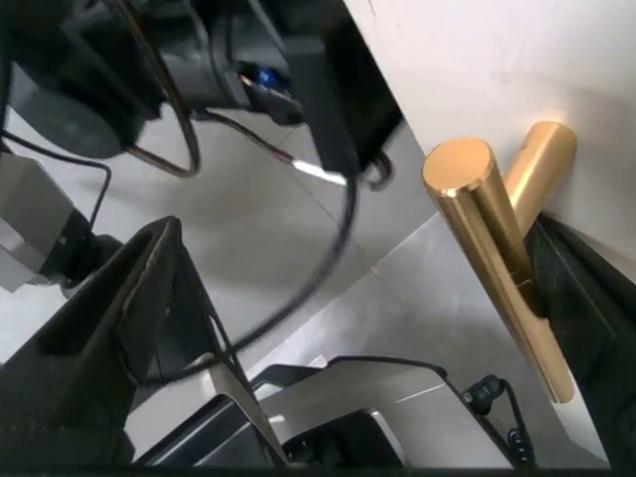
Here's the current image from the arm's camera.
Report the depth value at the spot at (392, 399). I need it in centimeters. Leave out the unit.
51.2

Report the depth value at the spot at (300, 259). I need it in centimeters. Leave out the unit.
79.9

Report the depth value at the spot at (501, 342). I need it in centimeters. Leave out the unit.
69.7

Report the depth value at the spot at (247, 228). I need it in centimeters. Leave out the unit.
72.1

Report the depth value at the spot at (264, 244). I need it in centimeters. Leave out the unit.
75.5

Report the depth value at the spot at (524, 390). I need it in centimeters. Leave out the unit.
65.5

